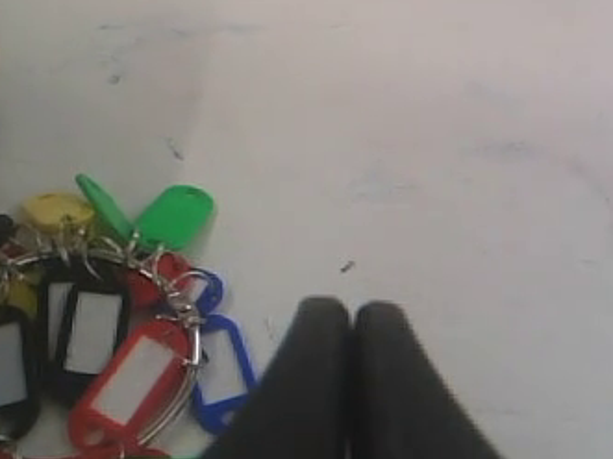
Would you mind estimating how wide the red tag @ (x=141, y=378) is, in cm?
2.3 cm.
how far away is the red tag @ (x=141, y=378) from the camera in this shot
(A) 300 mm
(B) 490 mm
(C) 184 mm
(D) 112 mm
A
